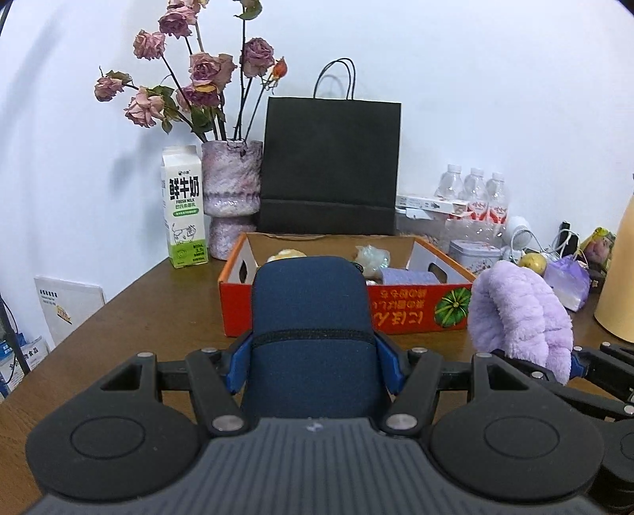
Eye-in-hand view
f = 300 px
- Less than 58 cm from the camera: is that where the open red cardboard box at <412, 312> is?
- Yes.
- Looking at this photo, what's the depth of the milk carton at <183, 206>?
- 51.5 cm.
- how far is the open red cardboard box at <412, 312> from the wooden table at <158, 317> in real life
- 34.0 cm.
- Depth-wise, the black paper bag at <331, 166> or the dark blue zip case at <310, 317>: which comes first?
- The dark blue zip case.
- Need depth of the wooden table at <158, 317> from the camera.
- 36.8 cm.
